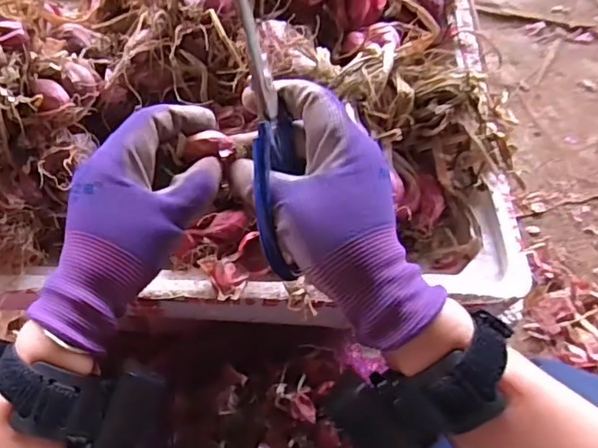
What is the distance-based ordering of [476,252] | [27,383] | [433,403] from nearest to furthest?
[27,383] → [433,403] → [476,252]

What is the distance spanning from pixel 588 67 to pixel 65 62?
0.963 meters

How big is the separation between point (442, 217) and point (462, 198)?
0.022 metres

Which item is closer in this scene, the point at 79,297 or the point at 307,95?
the point at 79,297

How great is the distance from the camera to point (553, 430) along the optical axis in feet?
0.923

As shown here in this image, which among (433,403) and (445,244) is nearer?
(433,403)

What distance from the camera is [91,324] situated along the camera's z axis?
0.860 feet

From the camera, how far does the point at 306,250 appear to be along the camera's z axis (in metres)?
0.289

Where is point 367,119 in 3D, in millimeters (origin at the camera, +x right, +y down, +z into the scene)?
(47, -79, 433)

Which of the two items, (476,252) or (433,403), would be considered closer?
(433,403)

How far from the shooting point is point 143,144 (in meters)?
0.290

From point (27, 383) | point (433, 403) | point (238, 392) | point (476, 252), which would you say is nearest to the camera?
point (27, 383)

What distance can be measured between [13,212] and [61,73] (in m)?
0.108

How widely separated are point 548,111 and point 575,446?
842 mm

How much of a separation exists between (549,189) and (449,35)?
18.76 inches

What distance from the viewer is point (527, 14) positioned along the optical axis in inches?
43.03

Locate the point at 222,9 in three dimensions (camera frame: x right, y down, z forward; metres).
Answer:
(-0.065, -0.170, 0.427)

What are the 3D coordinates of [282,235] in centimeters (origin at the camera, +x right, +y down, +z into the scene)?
(-1.2, 0.7, 29.5)

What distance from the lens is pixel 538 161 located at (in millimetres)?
960

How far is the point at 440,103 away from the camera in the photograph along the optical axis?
17.49 inches

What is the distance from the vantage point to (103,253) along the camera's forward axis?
269 mm

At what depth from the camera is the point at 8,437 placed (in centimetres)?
23.7

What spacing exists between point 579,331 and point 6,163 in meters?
0.777
